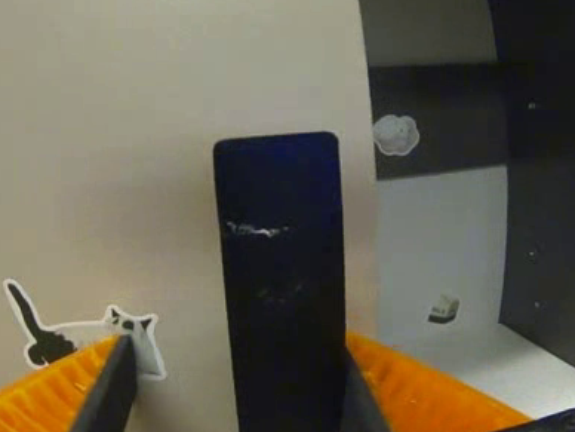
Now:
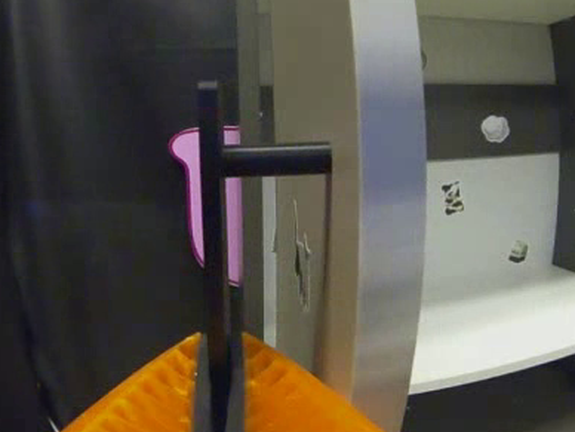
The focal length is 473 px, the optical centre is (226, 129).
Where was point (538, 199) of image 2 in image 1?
[477, 236]
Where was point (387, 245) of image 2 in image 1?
moved
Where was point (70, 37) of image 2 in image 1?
out of view
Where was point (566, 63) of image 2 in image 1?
[509, 29]
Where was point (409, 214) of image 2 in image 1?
moved
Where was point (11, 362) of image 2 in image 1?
out of view
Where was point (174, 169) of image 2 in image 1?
hidden
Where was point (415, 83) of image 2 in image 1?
moved
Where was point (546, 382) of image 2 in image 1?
out of view
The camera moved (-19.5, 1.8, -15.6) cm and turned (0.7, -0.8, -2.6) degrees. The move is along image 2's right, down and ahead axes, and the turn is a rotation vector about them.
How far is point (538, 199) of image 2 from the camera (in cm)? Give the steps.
Same point in image 1: (477, 236)
Lens distortion: too large to triangulate
Depth by eye ≈ 56.4 cm
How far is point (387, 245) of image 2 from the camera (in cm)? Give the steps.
Same point in image 1: it moved, so can't triangulate
Depth by eye ≈ 9.3 cm
